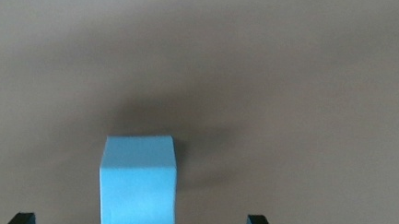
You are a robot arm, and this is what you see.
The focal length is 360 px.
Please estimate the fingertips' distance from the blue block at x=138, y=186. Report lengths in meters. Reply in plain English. The blue block at x=138, y=186 sits 0.095 m from the gripper's fingertips.
